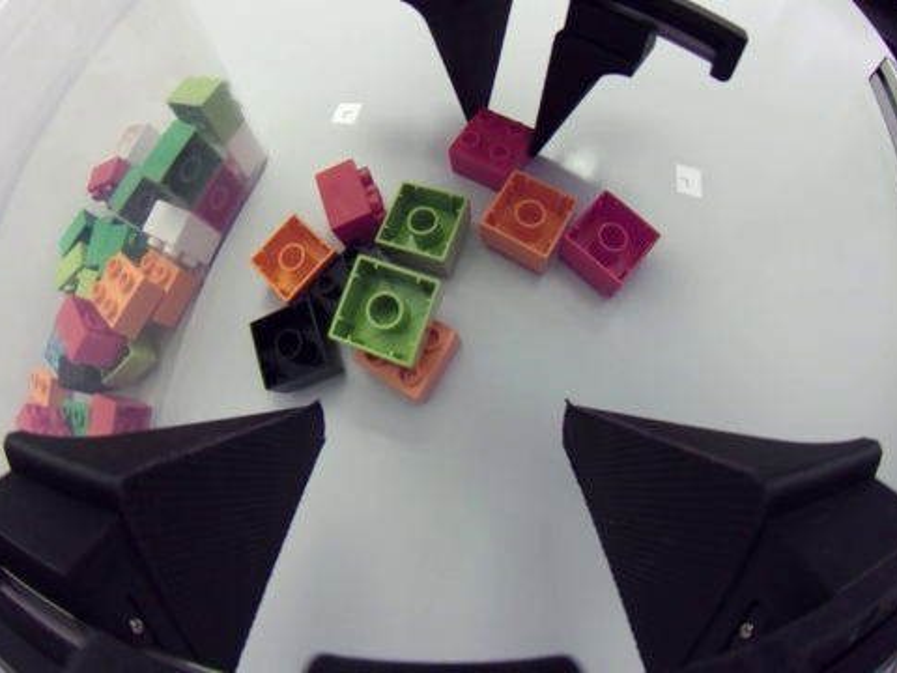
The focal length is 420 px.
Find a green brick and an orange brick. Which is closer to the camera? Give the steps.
Green brick: at (391, 296), depth ≈ 14.8 cm
Orange brick: at (296, 253), depth ≈ 18.6 cm
Compare the depths: 14.8 < 18.6
Closer to the camera: green brick
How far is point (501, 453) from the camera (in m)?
0.169
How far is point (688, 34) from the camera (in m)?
0.106
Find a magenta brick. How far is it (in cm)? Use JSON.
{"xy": [606, 243], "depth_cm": 17.6}
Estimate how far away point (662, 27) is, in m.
0.110
